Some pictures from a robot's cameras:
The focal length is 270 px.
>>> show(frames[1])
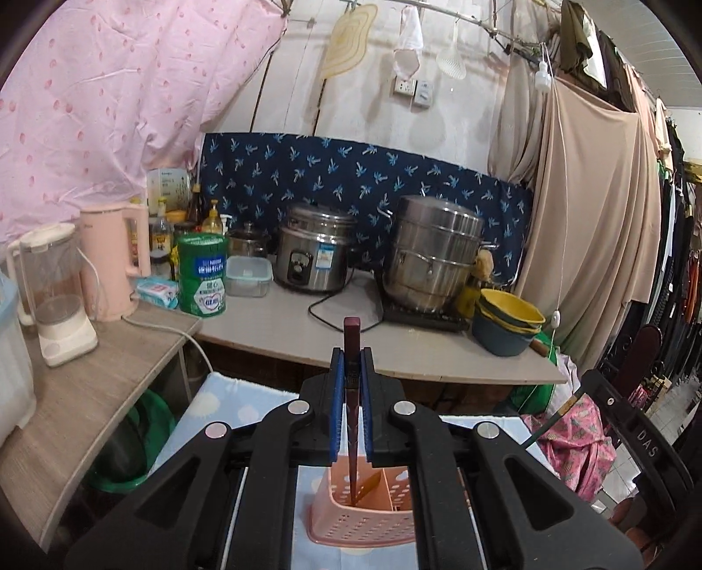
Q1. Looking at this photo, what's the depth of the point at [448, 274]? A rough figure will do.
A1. ~72 cm

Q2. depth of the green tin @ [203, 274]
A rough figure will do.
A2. ~54 cm

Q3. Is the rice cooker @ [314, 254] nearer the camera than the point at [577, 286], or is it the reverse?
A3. The rice cooker @ [314, 254]

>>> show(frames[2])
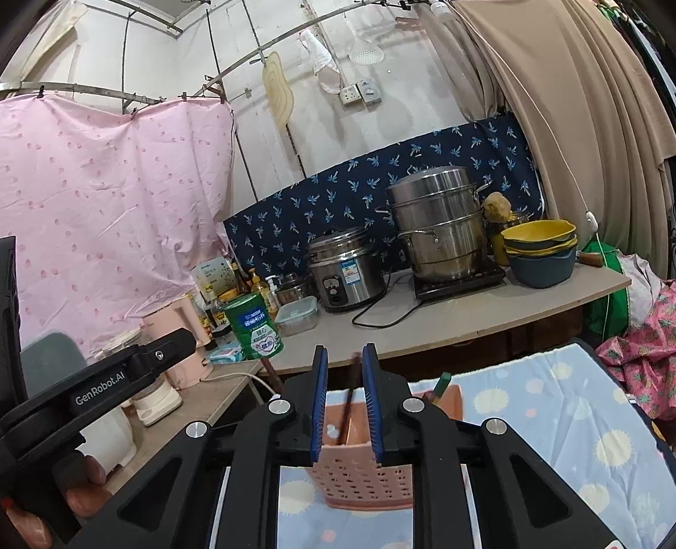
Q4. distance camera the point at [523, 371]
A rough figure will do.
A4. ~38 cm

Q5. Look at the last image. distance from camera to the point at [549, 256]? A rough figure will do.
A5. ~52 cm

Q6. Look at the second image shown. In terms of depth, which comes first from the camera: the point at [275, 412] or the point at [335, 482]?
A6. The point at [275, 412]

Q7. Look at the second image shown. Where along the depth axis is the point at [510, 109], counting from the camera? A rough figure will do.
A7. ~80 cm

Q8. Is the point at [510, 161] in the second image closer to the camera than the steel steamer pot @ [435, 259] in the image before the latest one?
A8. Nope

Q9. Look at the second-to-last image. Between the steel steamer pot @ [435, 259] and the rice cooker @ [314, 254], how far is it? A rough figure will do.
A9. ~34 cm

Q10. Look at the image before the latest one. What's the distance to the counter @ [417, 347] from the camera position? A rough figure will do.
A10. ~68 cm

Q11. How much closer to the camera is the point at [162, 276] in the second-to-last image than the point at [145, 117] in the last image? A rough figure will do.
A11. 19 cm

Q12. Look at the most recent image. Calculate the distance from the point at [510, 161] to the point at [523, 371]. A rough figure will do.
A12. ~82 cm

